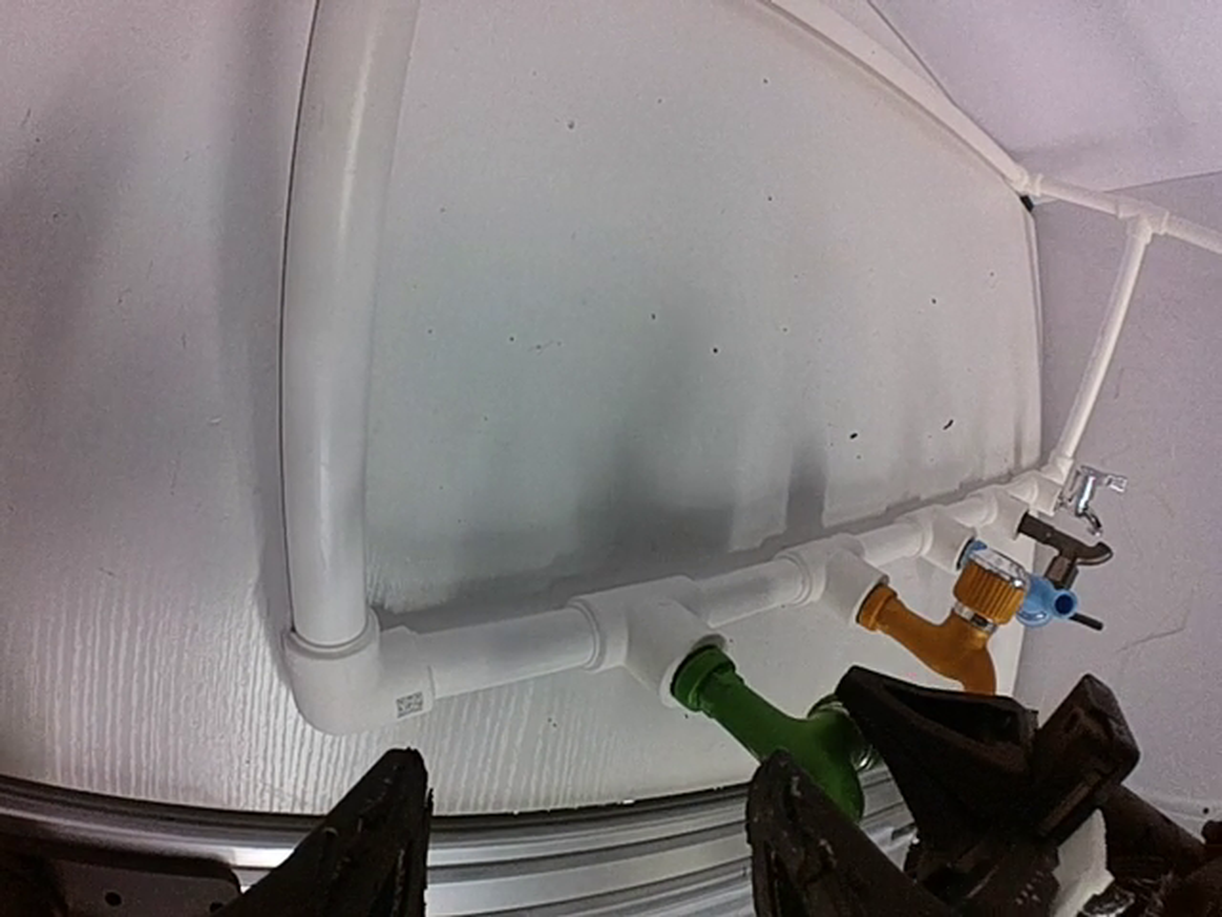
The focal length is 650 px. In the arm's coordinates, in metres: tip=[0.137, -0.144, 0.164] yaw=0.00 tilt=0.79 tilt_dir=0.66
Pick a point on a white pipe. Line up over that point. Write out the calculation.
White pipe: at (363, 37)
Spot straight below the gripper: (358, 618)
Offset right in the image ≈ -0.025 m
Offset up in the image ≈ 0.144 m
Image right, in the arm's axes = (cos(yaw), sin(yaw)) = (cos(0.00), sin(0.00)) = (1.000, 0.000)
Image up, in the arm's axes = (-sin(yaw), cos(yaw)) = (0.000, 1.000)
Move = offset right × image right + offset up × image up = -0.025 × (1.000, 0.000) + 0.144 × (0.000, 1.000) = (-0.025, 0.144) m
Target = tip + move = (0.137, -0.144) + (-0.025, 0.144) = (0.112, 0.000) m
Length of the move = √((-0.025)² + 0.144²) = 0.146 m
Lined up before the move (within 0.02 m)? 0.146 ≥ 0.02, so no
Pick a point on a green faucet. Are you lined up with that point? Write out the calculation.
Green faucet: at (825, 744)
Spot straight below the gripper: (358, 618)
Offset right in the image ≈ 0.136 m
Offset up in the image ≈ -0.055 m
Image right, in the arm's axes = (cos(yaw), sin(yaw)) = (cos(0.00), sin(0.00)) = (1.000, 0.000)
Image up, in the arm's axes = (-sin(yaw), cos(yaw)) = (0.000, 1.000)
Move = offset right × image right + offset up × image up = 0.136 × (1.000, 0.000) + (-0.055) × (0.000, 1.000) = (0.136, -0.055) m
Target = tip + move = (0.137, -0.144) + (0.136, -0.055) = (0.273, -0.199) m
Length of the move = √(0.136² + (-0.055)²) = 0.147 m
Lined up (within 0.02 m)? 0.147 ≥ 0.02, so no
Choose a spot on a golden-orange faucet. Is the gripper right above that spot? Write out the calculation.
Golden-orange faucet: at (990, 587)
Spot straight below the gripper: (358, 618)
Offset right in the image ≈ 0.275 m
Offset up in the image ≈ -0.020 m, ignoring height (the point only appears above the landing spot because of the viewpoint)
Image right, in the arm's axes = (cos(yaw), sin(yaw)) = (cos(0.00), sin(0.00)) = (1.000, 0.000)
Image up, in the arm's axes = (-sin(yaw), cos(yaw)) = (0.000, 1.000)
Move = offset right × image right + offset up × image up = 0.275 × (1.000, 0.000) + (-0.020) × (0.000, 1.000) = (0.275, -0.020) m
Target = tip + move = (0.137, -0.144) + (0.275, -0.020) = (0.412, -0.164) m
Length of the move = √(0.275² + (-0.020)²) = 0.276 m
Lined up (within 0.02 m)? 0.276 ≥ 0.02, so no
